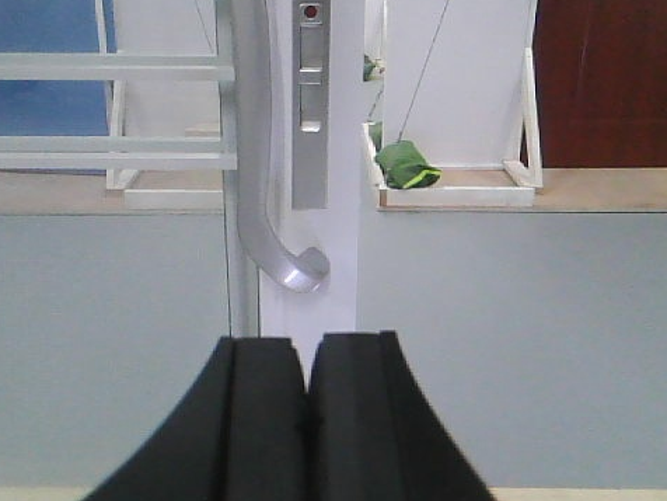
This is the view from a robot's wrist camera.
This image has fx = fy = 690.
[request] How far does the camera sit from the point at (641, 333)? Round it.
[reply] Roughly 197 centimeters.
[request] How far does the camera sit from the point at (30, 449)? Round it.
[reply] Roughly 149 centimeters.
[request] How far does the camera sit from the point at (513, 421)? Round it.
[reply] Roughly 160 centimeters.
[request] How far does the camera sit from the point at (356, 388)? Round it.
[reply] Roughly 10 centimeters.
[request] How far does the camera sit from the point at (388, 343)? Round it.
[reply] Roughly 11 centimeters.
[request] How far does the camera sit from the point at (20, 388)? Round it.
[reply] Roughly 164 centimeters.
